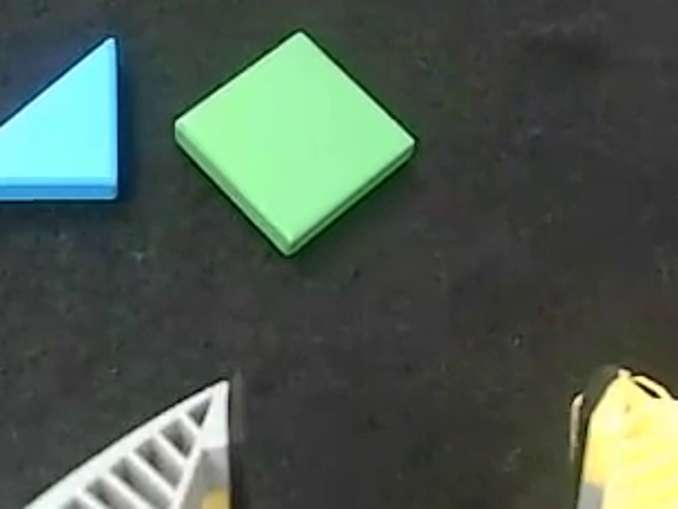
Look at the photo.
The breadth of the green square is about 0.035 m.
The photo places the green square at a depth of 0.199 m.
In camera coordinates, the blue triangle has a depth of 0.195 m.
